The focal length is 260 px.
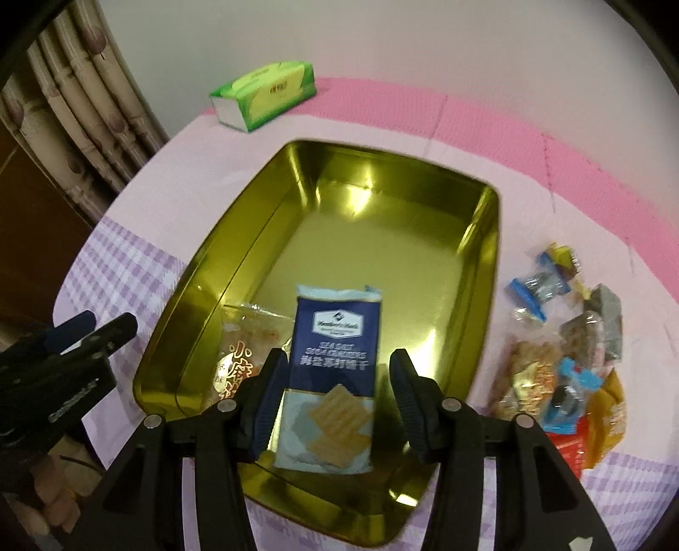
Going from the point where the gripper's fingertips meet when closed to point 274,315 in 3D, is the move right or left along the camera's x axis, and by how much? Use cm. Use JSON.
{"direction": "left", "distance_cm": 4.5}

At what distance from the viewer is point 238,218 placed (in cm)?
17.7

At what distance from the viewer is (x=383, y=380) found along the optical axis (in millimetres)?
156

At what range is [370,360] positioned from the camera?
14.8 cm

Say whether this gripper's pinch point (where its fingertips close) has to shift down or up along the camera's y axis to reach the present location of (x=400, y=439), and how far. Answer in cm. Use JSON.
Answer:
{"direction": "down", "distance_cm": 5.7}

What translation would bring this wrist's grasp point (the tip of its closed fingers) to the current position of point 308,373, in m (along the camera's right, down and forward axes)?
(-0.018, 0.013, 0.018)

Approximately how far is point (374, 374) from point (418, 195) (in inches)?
5.73

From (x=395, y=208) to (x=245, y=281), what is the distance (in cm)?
13.6

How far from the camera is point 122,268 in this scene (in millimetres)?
225

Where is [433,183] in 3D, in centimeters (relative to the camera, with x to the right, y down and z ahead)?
(7.4, -8.0, 18.1)

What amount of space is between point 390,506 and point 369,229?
0.662 ft

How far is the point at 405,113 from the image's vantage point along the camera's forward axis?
0.281 metres

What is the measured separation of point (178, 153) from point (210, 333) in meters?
0.314

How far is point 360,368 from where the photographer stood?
0.481 feet

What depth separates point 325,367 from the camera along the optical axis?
148mm

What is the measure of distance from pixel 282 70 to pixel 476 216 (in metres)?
0.325

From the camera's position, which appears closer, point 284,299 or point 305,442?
point 305,442

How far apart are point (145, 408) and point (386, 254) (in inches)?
7.84

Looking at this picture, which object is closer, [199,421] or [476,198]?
[199,421]

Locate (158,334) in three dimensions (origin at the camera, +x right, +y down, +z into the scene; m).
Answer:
(-0.113, 0.029, 0.136)

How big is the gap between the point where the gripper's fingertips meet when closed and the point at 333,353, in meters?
0.022

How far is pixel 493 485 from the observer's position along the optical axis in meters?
0.114

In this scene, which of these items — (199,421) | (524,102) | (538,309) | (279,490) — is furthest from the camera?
(524,102)

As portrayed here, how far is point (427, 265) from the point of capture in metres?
0.185

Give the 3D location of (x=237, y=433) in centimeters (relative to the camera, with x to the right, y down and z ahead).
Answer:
(-2.9, 4.2, 6.3)

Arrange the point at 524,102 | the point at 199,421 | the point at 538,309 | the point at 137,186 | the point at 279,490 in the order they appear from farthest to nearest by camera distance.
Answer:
the point at 137,186, the point at 524,102, the point at 538,309, the point at 279,490, the point at 199,421
